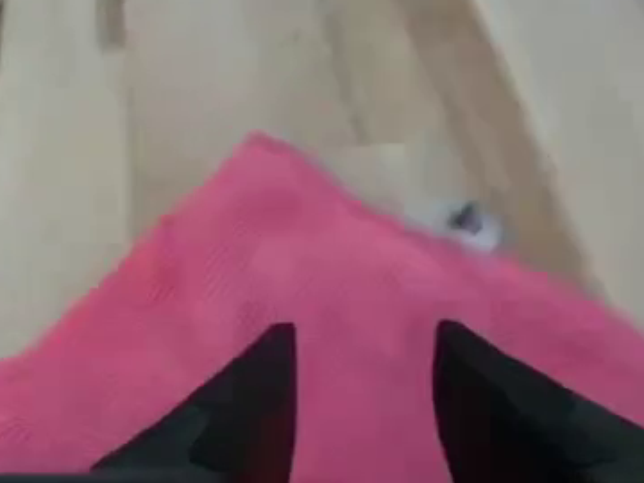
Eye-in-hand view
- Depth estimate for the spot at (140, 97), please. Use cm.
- Around 21 cm.
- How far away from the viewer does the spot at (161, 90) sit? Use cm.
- Around 21 cm.
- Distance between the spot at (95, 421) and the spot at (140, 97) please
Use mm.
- Around 115 mm.
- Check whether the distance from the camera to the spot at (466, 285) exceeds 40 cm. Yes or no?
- No.
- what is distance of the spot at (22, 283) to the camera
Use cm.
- Around 17 cm.
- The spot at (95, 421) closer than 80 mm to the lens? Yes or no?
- No.
